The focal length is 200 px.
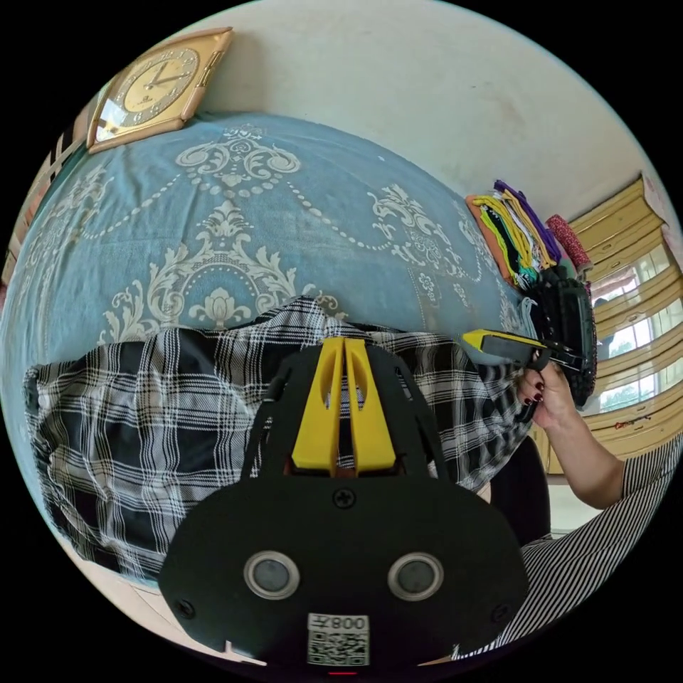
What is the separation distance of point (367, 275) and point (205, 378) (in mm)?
257

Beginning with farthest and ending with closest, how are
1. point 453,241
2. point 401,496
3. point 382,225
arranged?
point 453,241 → point 382,225 → point 401,496

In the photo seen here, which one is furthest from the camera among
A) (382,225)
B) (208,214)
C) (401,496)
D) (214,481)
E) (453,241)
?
(453,241)

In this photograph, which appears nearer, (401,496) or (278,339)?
(401,496)

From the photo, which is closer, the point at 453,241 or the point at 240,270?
the point at 240,270

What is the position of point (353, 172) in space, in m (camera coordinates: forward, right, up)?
(0.370, 0.024, 0.414)

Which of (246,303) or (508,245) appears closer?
(246,303)

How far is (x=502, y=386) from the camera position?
1.274 ft

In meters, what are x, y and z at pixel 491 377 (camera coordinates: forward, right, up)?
(0.375, 0.333, -0.069)

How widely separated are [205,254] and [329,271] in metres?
0.169

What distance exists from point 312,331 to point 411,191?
1.849ft

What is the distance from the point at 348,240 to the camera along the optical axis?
303 millimetres

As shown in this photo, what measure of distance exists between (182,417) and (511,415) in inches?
25.01

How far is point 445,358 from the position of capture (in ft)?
1.023

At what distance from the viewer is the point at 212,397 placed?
160 millimetres

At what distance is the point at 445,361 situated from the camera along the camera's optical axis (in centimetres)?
31.0

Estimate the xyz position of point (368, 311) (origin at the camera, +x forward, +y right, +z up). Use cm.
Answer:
(28.1, 3.6, 5.1)

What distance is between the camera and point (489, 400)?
34.7cm

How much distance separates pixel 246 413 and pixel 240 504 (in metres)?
0.145

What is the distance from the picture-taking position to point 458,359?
1.058ft

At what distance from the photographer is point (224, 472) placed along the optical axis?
146 millimetres

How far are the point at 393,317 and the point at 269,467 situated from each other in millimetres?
274

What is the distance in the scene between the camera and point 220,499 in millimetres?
42
